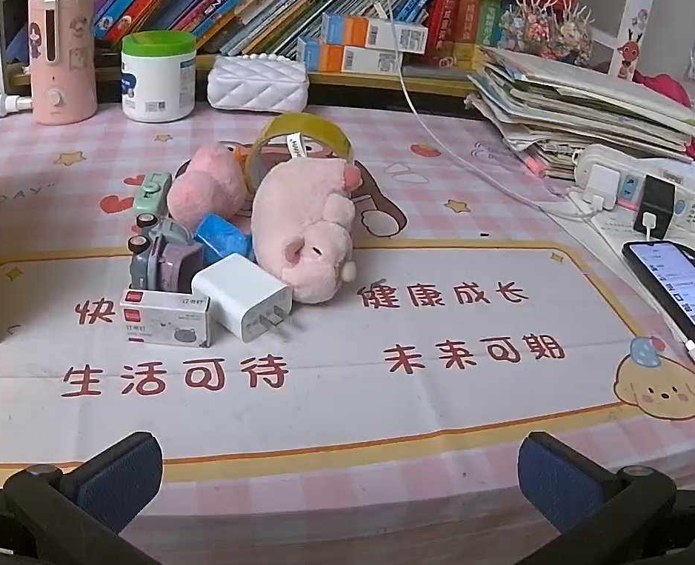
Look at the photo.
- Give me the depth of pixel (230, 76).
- 62.5 cm.
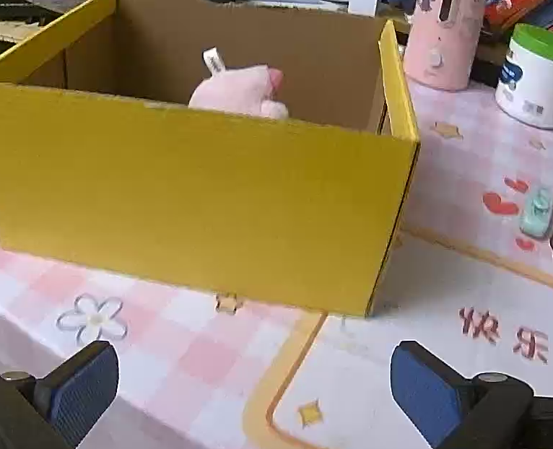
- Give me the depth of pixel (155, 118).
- 24.3 cm.
